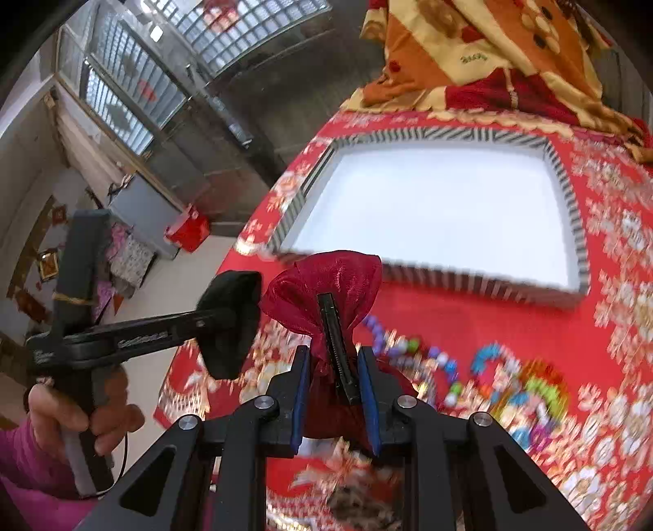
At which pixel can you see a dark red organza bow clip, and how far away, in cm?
(327, 294), 12.5 cm

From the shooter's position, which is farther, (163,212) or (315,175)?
(163,212)

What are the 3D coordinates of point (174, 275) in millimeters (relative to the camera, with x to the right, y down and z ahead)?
(-1575, -149, 2207)

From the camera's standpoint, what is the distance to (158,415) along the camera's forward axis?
0.932ft

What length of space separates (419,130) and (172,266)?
107.56 inches

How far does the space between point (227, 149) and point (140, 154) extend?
1430 millimetres

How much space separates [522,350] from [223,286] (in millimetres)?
261

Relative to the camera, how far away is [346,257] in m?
0.135

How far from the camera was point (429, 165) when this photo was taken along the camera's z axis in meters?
0.287

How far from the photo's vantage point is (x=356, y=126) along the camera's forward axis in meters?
0.432

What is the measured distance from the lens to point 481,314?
18.4cm

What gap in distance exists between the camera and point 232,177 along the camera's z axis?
1360 millimetres

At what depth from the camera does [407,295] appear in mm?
223

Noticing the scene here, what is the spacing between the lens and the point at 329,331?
0.116 metres

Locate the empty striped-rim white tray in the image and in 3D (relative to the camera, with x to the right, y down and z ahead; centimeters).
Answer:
[429,208], at (11.1, -9.0, 25.5)

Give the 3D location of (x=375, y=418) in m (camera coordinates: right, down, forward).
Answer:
(0.014, 0.040, 0.070)

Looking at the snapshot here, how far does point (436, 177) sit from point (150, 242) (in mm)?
2815

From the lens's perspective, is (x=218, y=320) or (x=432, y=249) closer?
(x=218, y=320)

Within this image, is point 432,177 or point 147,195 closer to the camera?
point 432,177
